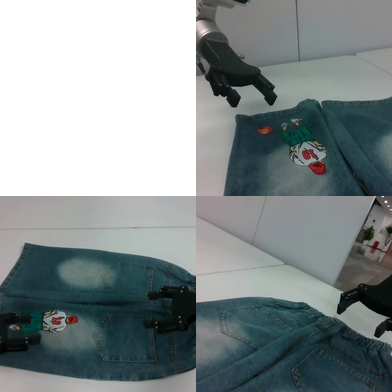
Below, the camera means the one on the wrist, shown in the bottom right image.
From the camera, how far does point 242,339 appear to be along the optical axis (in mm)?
386

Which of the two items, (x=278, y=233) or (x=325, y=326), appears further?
(x=278, y=233)

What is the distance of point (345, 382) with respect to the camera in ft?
1.274

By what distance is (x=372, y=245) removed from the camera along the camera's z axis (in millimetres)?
4515

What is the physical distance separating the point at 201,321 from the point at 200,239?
0.488m

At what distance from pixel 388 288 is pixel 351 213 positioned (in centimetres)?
44.0

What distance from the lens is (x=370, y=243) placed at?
4.503 meters

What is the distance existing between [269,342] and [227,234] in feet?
2.319

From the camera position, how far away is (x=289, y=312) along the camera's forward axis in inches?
21.03

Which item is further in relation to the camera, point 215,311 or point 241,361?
point 215,311

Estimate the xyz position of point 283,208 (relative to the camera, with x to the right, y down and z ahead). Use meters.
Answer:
(-0.038, -0.311, 0.910)

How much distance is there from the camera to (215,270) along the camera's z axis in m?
0.614

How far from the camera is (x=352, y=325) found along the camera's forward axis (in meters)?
0.614

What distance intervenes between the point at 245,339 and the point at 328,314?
0.949ft

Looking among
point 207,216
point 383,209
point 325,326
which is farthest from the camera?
point 383,209

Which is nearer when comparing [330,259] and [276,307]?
[276,307]

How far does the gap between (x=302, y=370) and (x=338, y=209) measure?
2.067 feet

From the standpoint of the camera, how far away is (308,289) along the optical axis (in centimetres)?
74.9

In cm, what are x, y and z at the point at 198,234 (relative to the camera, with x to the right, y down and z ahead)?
(-31.8, -19.8, 83.4)

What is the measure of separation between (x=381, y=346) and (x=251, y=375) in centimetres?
28.6

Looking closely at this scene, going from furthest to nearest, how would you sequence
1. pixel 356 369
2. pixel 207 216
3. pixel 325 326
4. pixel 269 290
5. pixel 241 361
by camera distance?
pixel 207 216
pixel 269 290
pixel 325 326
pixel 356 369
pixel 241 361

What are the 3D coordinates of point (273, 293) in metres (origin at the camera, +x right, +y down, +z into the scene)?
(-0.052, -0.003, 0.621)

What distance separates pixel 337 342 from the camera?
477 mm
